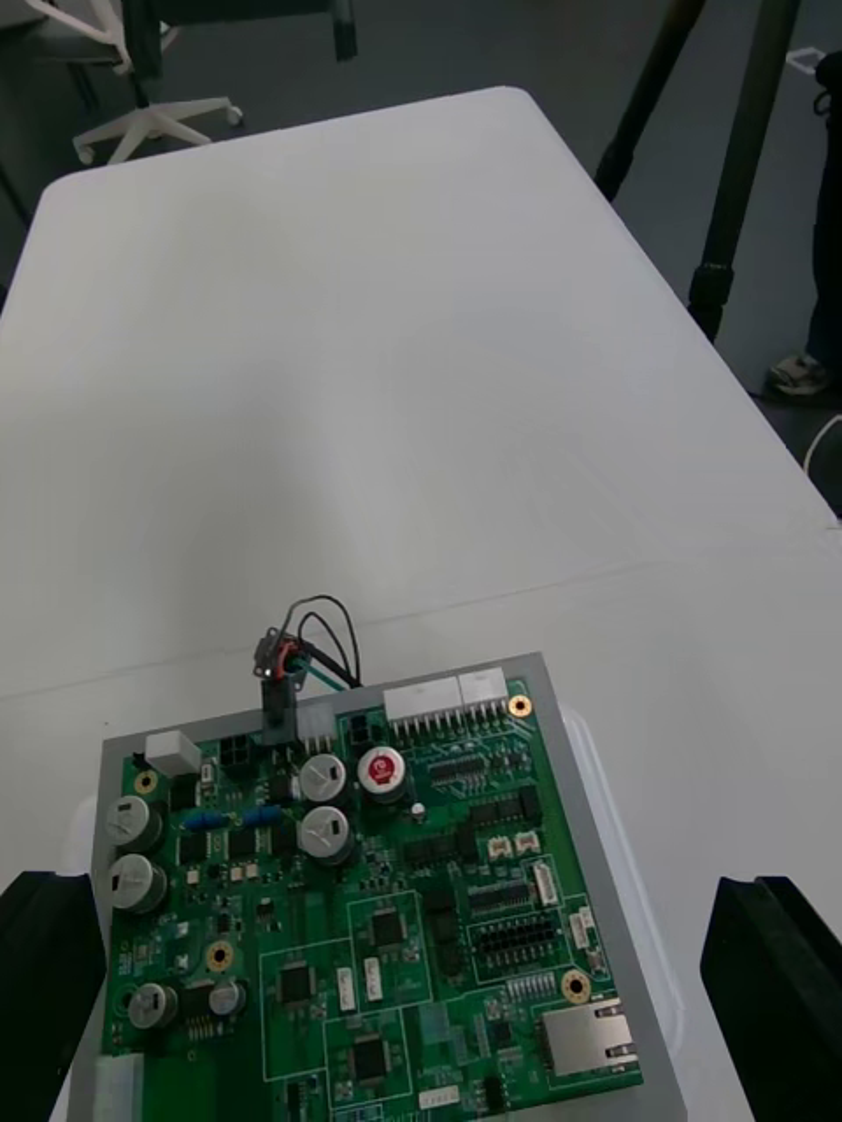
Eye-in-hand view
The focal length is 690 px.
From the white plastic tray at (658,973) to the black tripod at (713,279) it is 872 millimetres.
